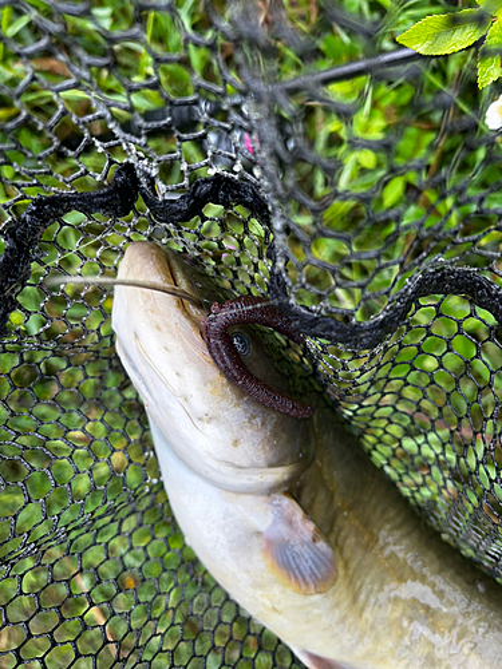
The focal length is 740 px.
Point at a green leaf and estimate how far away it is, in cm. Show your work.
Pixel: (446, 32)
Opposite edges: (400, 43), (489, 22)
Size in the image = sqrt((489 - 400)^2 + (43 - 22)^2) = 91 px
Physical size ≈ 3.7 cm
Distance from the camera = focal length * physical size / size in the image = 740 * 3.7 / 91 = 30.1 cm
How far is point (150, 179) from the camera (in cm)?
31.0
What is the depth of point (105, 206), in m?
0.316
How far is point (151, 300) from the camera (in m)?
0.298
